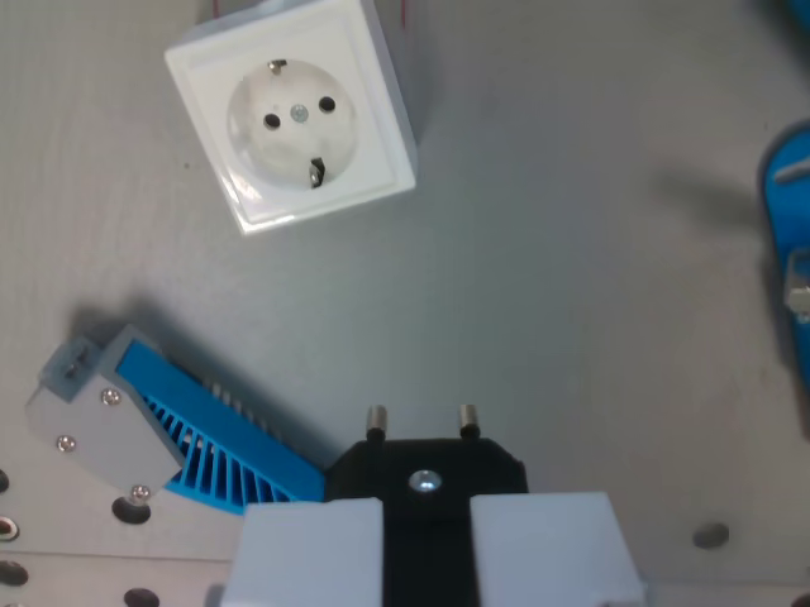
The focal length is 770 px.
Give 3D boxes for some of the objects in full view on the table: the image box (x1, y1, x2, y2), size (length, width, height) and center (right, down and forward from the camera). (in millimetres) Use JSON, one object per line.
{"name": "blue and gray device", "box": [27, 326, 324, 515], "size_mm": [120, 41, 42], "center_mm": [-92, 56, 323]}

